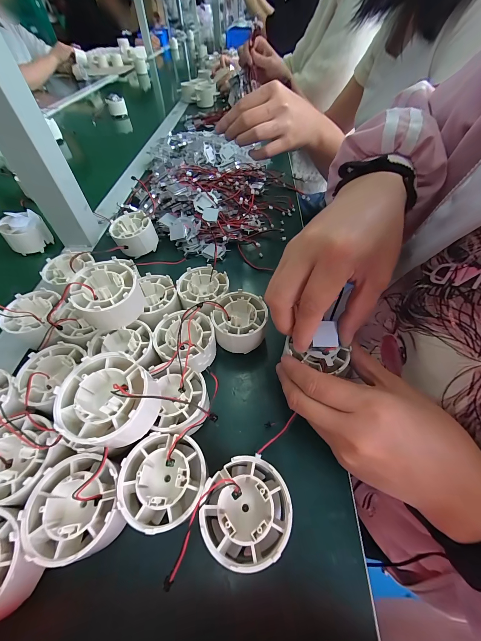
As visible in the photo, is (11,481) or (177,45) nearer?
(11,481)

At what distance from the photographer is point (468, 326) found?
6.54 inches

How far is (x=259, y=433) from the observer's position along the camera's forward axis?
0.197 m

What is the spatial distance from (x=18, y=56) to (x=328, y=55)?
1946 mm

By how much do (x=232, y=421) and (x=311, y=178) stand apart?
3.119 ft

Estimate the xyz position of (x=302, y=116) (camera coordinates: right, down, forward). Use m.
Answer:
(0.074, -0.244, 0.298)

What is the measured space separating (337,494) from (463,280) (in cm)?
17.2

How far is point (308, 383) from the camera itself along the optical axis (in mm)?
163

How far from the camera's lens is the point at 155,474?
161 millimetres

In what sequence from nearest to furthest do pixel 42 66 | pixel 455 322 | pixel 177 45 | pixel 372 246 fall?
pixel 372 246 → pixel 455 322 → pixel 42 66 → pixel 177 45

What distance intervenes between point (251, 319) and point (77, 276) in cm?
14.9

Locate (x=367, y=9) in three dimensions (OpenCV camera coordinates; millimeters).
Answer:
(223, -546, 437)

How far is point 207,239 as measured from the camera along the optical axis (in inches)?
13.52

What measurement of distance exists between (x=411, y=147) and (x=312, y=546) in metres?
0.315

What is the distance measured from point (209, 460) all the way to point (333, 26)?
100.0 cm

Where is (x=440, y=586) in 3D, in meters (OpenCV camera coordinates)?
(0.228, 0.304, 0.284)

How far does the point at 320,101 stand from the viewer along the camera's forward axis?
26.89 inches

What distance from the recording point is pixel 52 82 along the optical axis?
131.5 centimetres

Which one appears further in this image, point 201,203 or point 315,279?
point 201,203

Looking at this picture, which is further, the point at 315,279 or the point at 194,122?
the point at 194,122

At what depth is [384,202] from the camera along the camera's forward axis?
17.9 cm

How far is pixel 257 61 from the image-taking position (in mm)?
513

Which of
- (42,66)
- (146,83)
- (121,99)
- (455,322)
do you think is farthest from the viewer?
(146,83)
